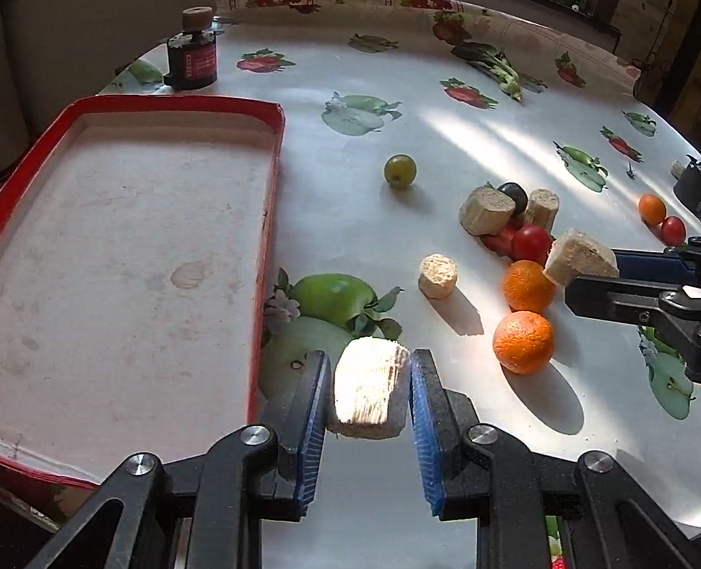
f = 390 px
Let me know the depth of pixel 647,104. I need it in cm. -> In camera coordinates, pixel 647,104 has a depth of 115 centimetres.
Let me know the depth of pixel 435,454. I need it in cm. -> In camera coordinates, pixel 435,454 has a depth of 8 centimetres.
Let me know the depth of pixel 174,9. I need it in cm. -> In camera coordinates, pixel 174,9 has a depth of 112 centimetres.
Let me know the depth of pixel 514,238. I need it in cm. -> In camera coordinates, pixel 514,238 has a depth of 26 centimetres.
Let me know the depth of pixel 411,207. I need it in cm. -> In camera coordinates, pixel 411,207 has a depth of 29 centimetres.
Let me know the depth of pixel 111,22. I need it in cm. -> In camera coordinates, pixel 111,22 has a depth of 112 centimetres.
